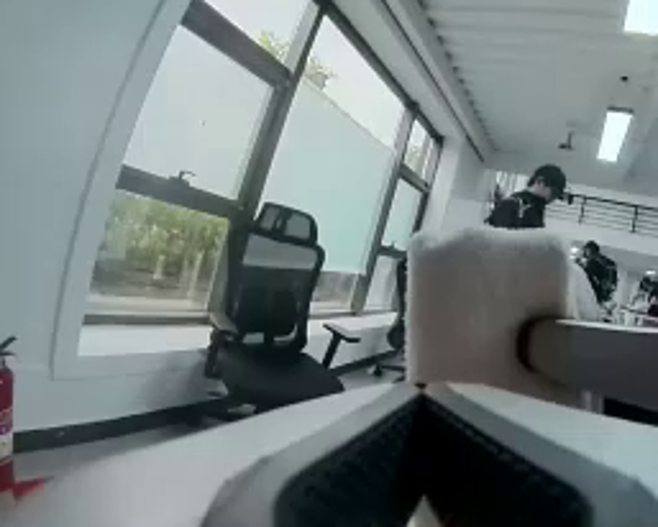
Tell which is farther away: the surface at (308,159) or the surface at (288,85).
the surface at (308,159)
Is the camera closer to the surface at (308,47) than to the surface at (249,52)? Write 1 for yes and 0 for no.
0
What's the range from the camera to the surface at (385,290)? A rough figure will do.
4.2 m
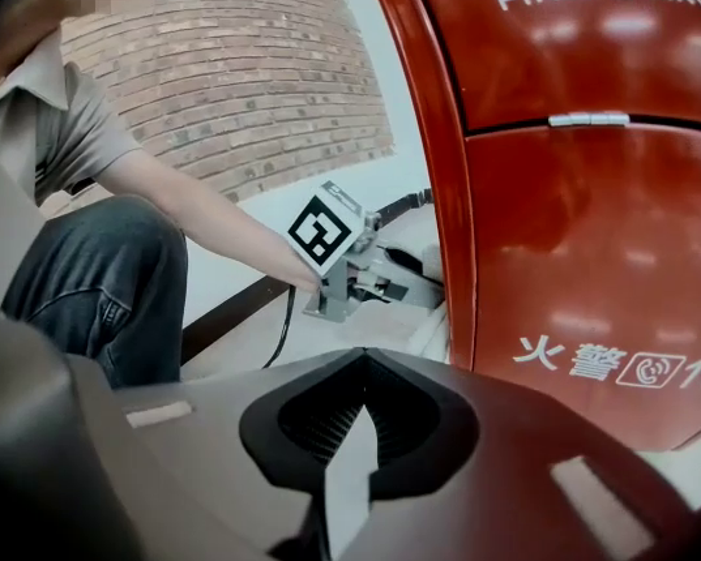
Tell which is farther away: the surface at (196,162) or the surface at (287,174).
the surface at (287,174)
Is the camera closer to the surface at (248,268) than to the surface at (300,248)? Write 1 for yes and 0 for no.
0
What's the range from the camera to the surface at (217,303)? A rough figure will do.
0.6 m
